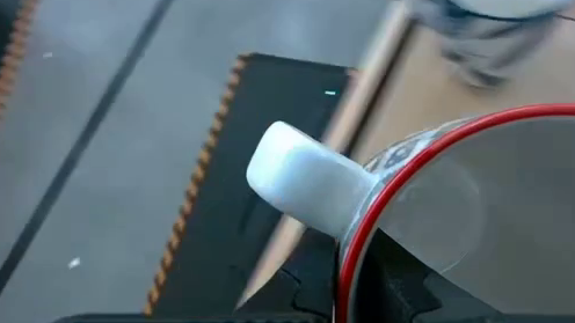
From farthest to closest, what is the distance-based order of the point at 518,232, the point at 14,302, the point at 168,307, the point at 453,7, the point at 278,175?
the point at 14,302, the point at 168,307, the point at 453,7, the point at 518,232, the point at 278,175

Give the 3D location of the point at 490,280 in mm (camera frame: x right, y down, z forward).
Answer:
(71, 41, 123)

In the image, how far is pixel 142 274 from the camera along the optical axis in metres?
1.342

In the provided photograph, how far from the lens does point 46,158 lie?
1641 millimetres

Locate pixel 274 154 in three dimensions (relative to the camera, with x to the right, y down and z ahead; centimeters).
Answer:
(-0.3, -0.2, 9.2)

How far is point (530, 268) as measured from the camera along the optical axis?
0.385 feet

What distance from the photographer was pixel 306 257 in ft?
0.264

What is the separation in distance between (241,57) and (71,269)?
102.5 centimetres

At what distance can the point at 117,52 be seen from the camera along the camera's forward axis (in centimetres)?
168.8

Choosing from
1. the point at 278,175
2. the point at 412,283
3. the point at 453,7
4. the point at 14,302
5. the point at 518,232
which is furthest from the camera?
the point at 14,302

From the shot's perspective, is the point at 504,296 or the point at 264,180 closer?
the point at 264,180

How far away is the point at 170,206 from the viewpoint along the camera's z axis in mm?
1387

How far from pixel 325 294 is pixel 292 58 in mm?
1393

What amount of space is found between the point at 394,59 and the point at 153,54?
1473 millimetres

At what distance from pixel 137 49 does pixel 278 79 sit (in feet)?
2.361

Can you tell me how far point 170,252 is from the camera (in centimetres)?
128.8

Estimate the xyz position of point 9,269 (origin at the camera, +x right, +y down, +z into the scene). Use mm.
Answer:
(-1094, 428, 1538)

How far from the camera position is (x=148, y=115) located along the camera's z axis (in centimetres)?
153.9

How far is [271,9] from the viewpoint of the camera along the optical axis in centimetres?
149.1

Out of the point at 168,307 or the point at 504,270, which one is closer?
the point at 504,270

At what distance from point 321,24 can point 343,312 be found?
143.2cm

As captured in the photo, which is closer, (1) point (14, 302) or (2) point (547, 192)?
(2) point (547, 192)

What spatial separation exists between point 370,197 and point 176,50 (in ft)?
5.371
